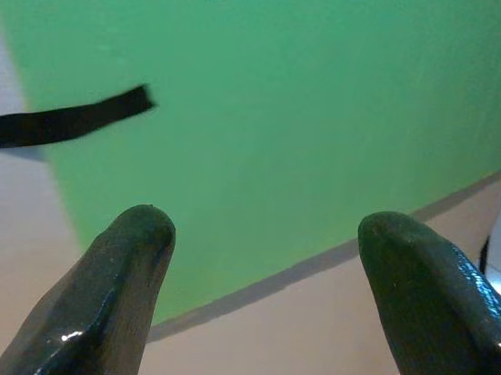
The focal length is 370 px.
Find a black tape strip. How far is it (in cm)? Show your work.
Location: (43, 123)
Endpoints: (44, 111), (51, 144)
Span in pixels = sqrt((51 - 44)**2 + (144 - 111)**2) = 34 px
Physical span ~ 1.5 cm
Distance from the camera = focal length * physical span / span in pixels = 370 * 1.5 / 34 = 16.3 cm
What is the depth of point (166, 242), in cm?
9.6
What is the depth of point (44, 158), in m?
0.18
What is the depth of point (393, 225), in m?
0.09
